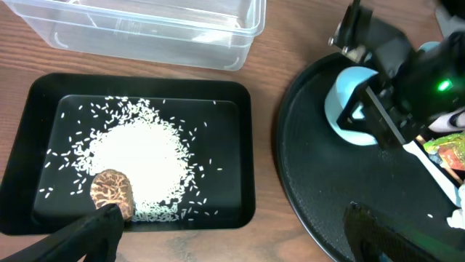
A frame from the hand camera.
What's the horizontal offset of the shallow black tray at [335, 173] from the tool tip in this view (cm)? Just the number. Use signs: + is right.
+14.4

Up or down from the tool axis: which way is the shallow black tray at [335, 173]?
down

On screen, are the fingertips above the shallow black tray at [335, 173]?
no

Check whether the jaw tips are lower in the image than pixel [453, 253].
no

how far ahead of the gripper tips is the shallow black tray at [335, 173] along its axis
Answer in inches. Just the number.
8.1

